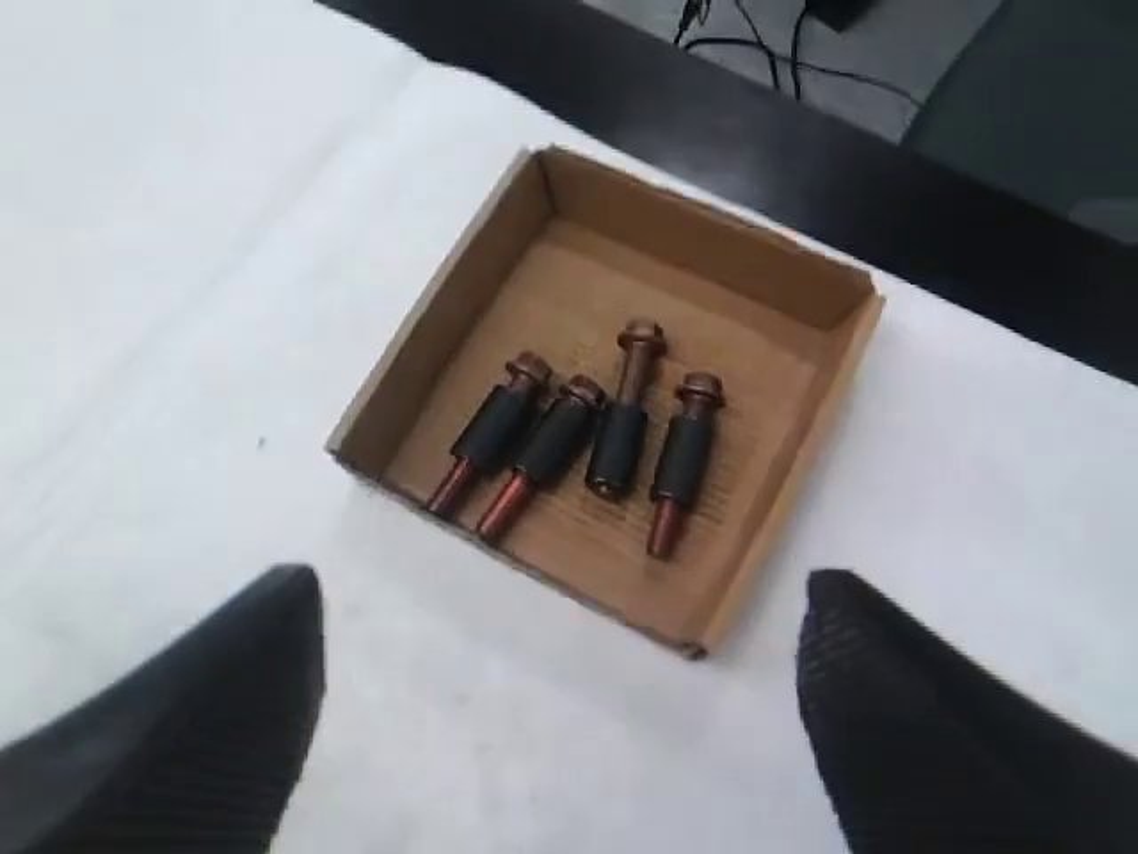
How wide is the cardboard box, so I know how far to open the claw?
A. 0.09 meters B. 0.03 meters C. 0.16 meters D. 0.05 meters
C
